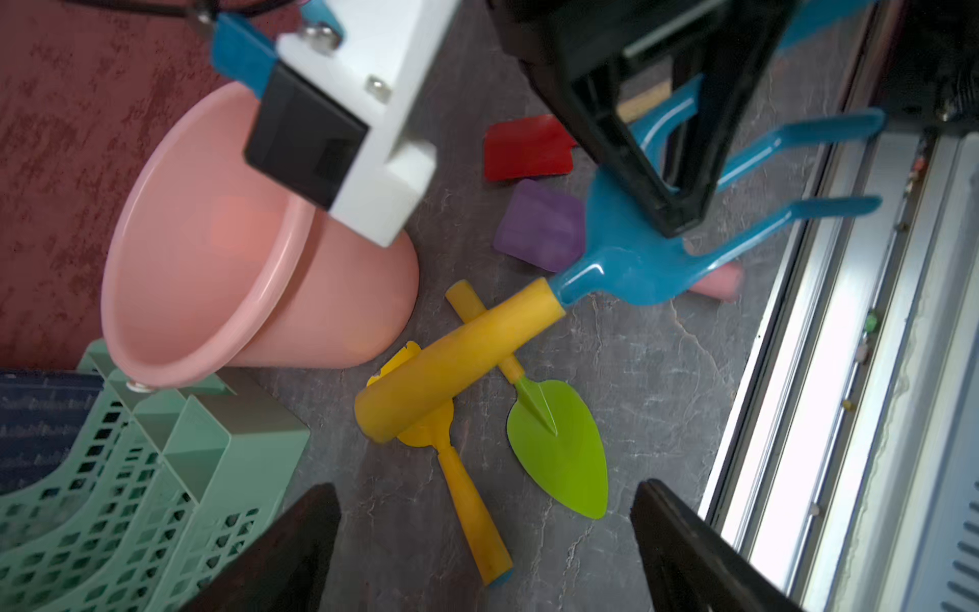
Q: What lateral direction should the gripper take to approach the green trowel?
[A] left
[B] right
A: [B]
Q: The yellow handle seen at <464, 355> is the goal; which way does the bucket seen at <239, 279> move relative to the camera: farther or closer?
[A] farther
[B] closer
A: [B]
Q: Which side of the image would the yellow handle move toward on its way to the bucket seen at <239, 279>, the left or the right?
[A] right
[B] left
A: [B]
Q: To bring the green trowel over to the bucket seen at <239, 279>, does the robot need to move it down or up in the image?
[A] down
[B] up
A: [B]
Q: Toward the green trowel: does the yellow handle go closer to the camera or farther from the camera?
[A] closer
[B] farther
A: [B]
